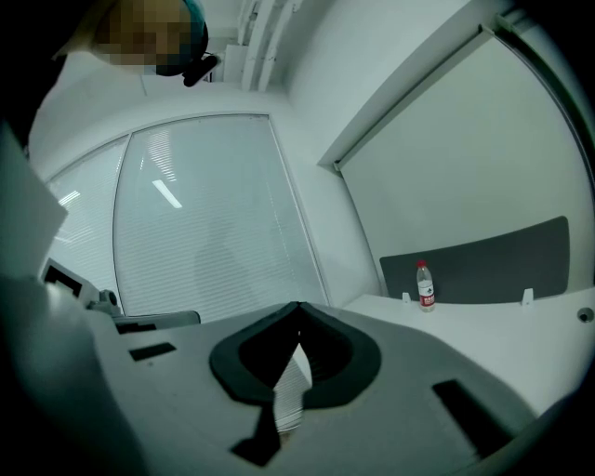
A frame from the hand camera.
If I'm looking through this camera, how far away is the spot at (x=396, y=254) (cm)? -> 74.1 cm.
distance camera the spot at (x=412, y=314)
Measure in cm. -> 45.4 cm.
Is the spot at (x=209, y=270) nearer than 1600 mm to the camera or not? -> Yes.
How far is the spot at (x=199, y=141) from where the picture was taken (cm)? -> 74.4 cm.
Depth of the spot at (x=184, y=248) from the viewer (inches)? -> 23.8 in.
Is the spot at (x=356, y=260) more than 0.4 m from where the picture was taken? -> Yes.
